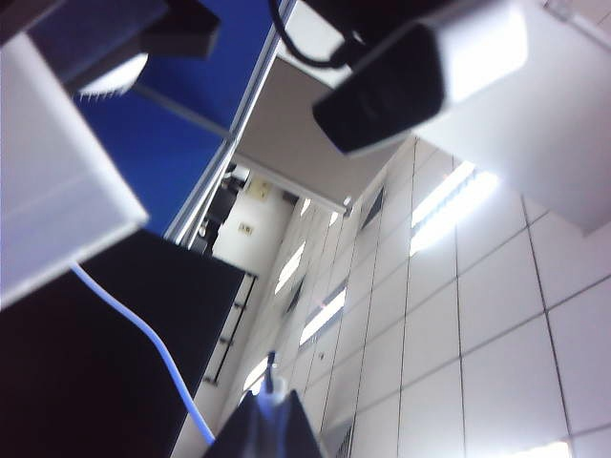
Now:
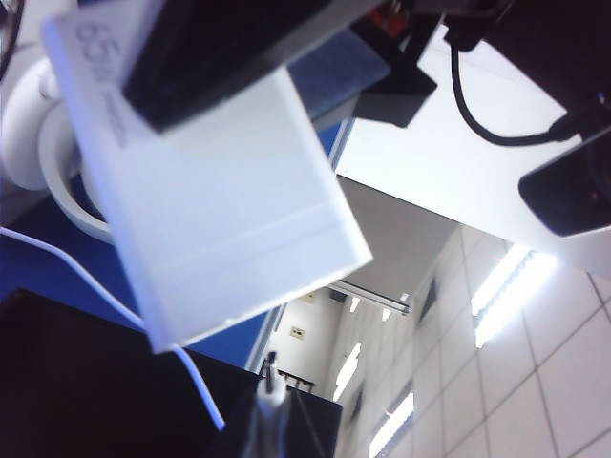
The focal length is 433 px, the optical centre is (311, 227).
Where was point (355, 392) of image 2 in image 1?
[295, 286]
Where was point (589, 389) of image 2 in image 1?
[499, 298]
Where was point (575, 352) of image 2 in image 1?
[494, 266]
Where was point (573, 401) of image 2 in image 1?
[483, 307]
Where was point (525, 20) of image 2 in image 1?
out of view
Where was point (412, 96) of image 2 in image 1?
moved
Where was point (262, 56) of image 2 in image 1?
moved
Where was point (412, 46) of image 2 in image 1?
moved
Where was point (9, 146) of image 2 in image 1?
out of view
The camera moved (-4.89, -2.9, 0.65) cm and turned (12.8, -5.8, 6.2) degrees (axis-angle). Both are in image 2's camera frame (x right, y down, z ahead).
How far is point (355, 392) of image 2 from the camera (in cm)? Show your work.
In image 1: (295, 286)
Lens distortion: small
Without the rotation = (295, 286) rotated by (-12.8, 5.8, -6.2) degrees = (352, 389)
Shift in x = 352 - 355 = -3 px, too small to triangulate
Estimated depth ≈ 625.8 cm
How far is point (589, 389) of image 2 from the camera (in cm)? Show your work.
In image 1: (499, 298)
Lens distortion: small
Without the rotation = (499, 298) rotated by (-12.8, 5.8, -6.2) degrees = (581, 383)
Shift in x = 581 - 589 = -8 px, too small to triangulate
Estimated depth ≈ 267.4 cm
